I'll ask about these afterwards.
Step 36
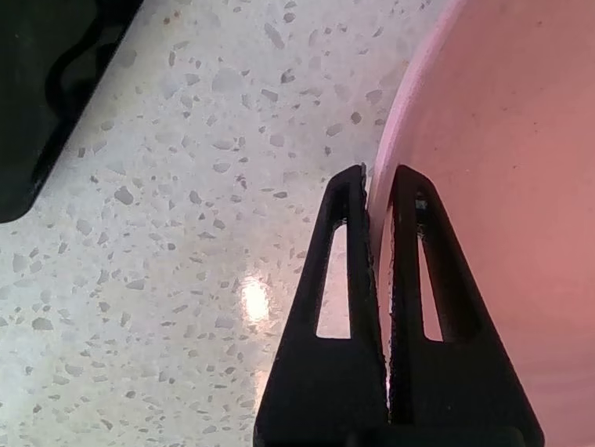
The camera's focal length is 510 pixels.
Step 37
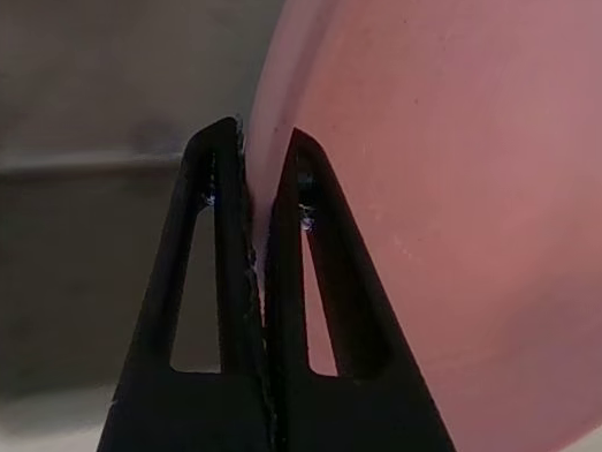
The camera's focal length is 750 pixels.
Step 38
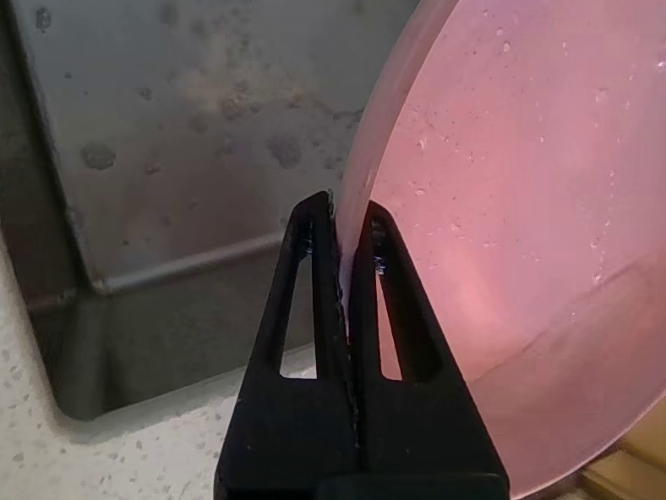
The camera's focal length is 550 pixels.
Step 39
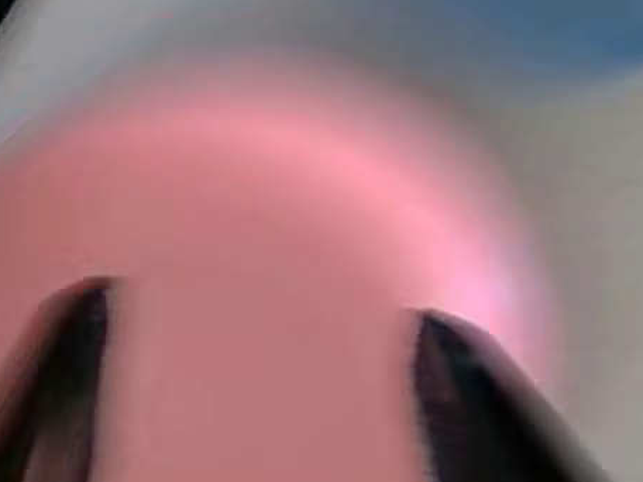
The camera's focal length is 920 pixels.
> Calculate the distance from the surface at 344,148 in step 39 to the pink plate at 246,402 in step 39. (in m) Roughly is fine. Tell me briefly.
They're about 0.08 m apart.
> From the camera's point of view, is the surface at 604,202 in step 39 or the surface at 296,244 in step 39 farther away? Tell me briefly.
The surface at 604,202 in step 39 is further away.
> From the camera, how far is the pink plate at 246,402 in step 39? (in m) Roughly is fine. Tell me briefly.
Depth: 0.29 m.
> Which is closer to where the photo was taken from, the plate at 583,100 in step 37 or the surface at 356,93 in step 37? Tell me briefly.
It's the surface at 356,93 in step 37.
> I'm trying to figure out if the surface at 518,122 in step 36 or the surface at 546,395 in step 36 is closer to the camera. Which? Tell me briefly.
Should be the surface at 518,122 in step 36.
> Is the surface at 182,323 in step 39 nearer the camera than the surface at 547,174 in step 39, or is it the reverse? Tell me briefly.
The surface at 182,323 in step 39, I think.
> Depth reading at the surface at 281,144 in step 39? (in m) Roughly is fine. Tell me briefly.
It's 0.28 m away.
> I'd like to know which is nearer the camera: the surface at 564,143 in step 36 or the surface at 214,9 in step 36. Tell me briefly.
The nearer one is the surface at 214,9 in step 36.
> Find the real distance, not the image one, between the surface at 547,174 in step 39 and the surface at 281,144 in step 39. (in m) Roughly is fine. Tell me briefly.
0.12 m
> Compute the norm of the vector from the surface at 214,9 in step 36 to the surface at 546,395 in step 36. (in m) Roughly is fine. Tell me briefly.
Straight line: 0.17 m.
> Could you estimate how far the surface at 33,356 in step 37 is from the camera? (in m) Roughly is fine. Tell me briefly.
0.27 m from the camera.
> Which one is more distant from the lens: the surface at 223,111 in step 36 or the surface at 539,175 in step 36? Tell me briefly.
the surface at 539,175 in step 36
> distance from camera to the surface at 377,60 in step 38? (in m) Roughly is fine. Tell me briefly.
I'd say 0.52 m.
